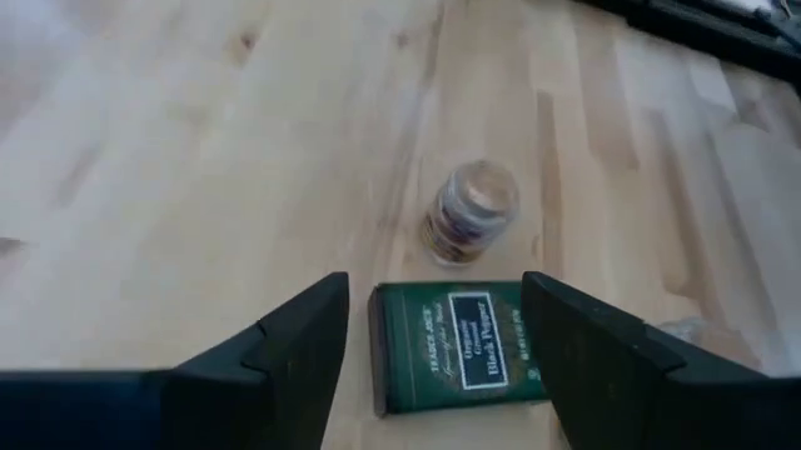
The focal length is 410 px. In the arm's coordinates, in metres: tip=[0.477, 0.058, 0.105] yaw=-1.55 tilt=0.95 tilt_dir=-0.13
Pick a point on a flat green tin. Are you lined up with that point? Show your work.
Flat green tin: at (457, 344)
Where the gripper would land, going straight down: (385, 362)
Gap right in the image ≈ 0.031 m
Gap up in the image ≈ 0.009 m
Image right, in the arm's axes = (cos(yaw), sin(yaw)) = (cos(-1.55), sin(-1.55)) = (0.021, -1.000)
Image up, in the arm's axes = (-sin(yaw), cos(yaw)) = (1.000, 0.021)
Move = gap right · image right + gap up · image up = 0.031 · (0.021, -1.000) + 0.009 · (1.000, 0.021) = (0.010, -0.031) m
New position = tip + move = (0.477, 0.058) + (0.010, -0.031) = (0.487, 0.027) m
Distance to move = √(0.010² + (-0.031)²) = 0.033 m
Lined up (within 0.02 m)? 0.033 ≥ 0.02, so no
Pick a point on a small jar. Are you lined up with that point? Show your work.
Small jar: at (469, 214)
Where the gripper would land, going straight down: (385, 362)
Gap right in the image ≈ 0.036 m
Gap up in the image ≈ 0.067 m
Image right, in the arm's axes = (cos(yaw), sin(yaw)) = (cos(-1.55), sin(-1.55)) = (0.021, -1.000)
Image up, in the arm's axes = (-sin(yaw), cos(yaw)) = (1.000, 0.021)
Move = gap right · image right + gap up · image up = 0.036 · (0.021, -1.000) + 0.067 · (1.000, 0.021) = (0.068, -0.035) m
New position = tip + move = (0.477, 0.058) + (0.068, -0.035) = (0.545, 0.023) m
Distance to move = √(0.068² + (-0.035)²) = 0.076 m
Lined up (within 0.02 m)? 0.076 ≥ 0.02, so no
